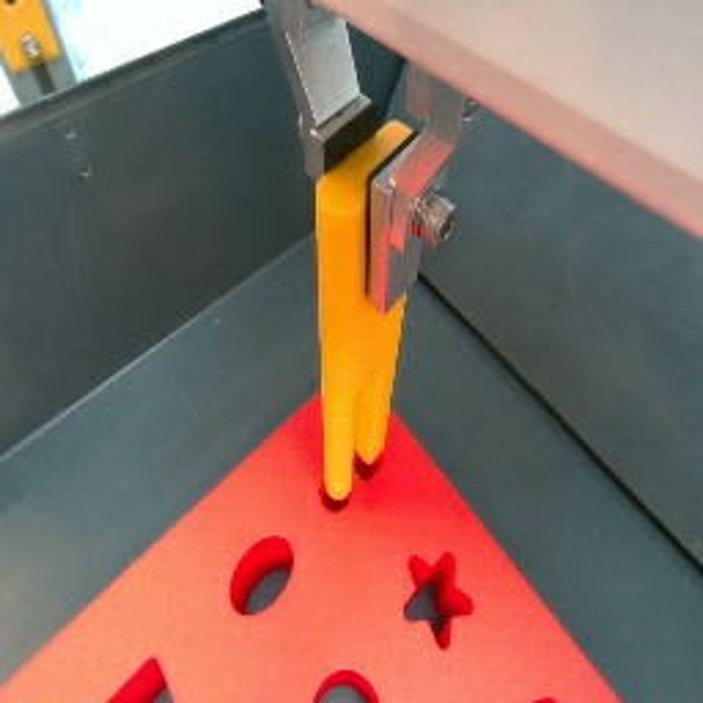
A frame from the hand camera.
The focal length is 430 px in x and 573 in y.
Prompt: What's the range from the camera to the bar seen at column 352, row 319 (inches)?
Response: 6.1 in

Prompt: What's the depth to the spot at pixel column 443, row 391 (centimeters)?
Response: 34.9 cm

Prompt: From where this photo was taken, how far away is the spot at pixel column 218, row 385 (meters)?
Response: 0.344 m

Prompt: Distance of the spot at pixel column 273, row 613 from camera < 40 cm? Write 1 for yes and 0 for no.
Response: 1

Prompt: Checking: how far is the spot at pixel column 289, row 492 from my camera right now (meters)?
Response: 0.255 m

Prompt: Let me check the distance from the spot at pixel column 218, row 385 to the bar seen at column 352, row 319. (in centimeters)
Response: 21.7 cm

